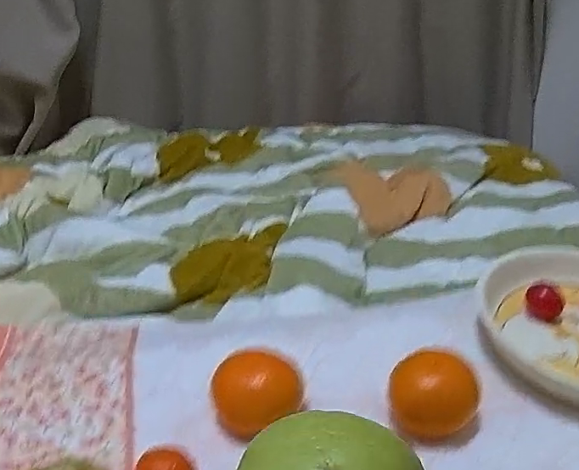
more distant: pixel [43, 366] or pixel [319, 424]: Pixel [43, 366]
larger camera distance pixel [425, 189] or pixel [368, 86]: Pixel [368, 86]
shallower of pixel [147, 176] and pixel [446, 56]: Pixel [147, 176]
